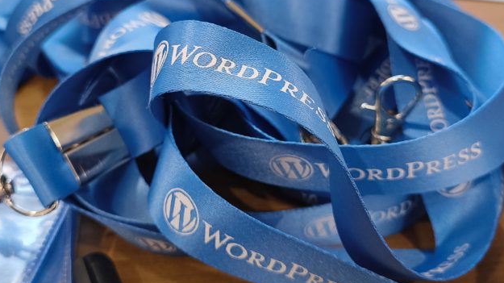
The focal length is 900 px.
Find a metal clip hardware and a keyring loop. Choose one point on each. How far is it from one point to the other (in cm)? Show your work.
Metal clip hardware: at (88, 142), depth ≈ 25.8 cm
Keyring loop: at (10, 193), depth ≈ 24.7 cm
Gap in the image plane ≈ 2.4 cm
Depth gap = 25.8 − 24.7 = 1.1 cm
Total distance = √(gap in the image plane² + depth gap²) = √(2.4² + 1.1²) = 2.6 cm
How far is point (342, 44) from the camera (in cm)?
30.8
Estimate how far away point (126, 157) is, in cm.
26.5
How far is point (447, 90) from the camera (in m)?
0.29
